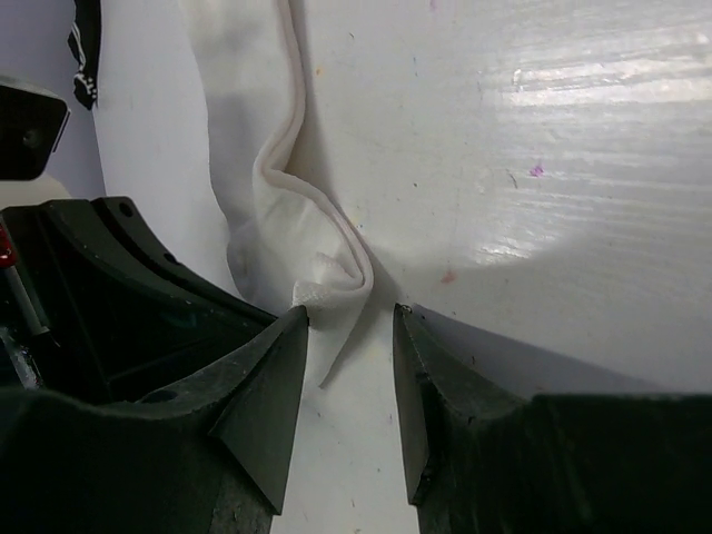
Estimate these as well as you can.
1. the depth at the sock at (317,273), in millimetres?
It's 166 millimetres away.
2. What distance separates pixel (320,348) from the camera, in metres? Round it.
About 0.18 metres from the camera.
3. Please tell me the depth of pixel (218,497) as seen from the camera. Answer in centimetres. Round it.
It's 7 centimetres away.
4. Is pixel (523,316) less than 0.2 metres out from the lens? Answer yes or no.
Yes
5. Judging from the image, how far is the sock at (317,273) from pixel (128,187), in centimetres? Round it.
Close to 41 centimetres.
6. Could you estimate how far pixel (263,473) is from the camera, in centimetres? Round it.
Roughly 9 centimetres from the viewpoint.
